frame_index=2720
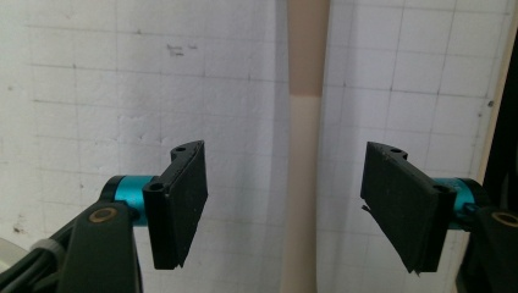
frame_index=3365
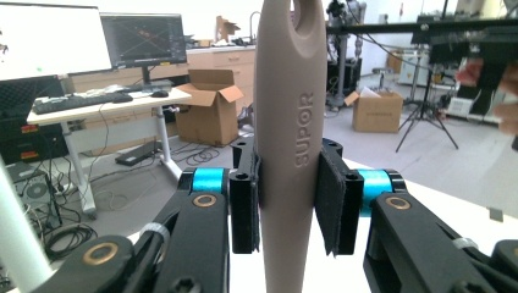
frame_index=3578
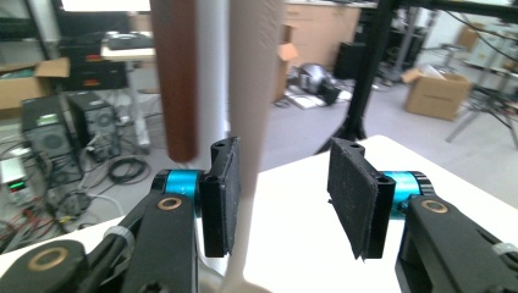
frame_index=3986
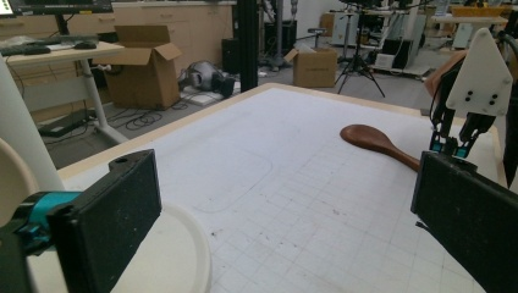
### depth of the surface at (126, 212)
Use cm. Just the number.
7.0

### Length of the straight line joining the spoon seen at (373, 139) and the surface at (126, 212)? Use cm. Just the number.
44.2

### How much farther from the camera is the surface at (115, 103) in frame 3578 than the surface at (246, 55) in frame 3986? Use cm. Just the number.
77.8

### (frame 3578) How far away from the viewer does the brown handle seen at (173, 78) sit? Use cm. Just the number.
10.7

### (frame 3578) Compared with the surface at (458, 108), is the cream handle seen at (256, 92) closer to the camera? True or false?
true

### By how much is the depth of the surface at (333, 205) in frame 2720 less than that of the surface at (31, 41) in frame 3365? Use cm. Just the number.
118.2

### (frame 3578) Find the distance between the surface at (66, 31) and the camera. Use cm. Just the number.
232.2

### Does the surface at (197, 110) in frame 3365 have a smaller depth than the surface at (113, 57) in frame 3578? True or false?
false

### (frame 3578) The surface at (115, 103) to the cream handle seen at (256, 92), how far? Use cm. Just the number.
253.4

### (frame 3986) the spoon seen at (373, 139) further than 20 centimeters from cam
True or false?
true

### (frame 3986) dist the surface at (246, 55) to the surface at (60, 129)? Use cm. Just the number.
148.9

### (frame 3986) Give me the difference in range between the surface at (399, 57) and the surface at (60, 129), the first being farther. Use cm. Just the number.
134.7

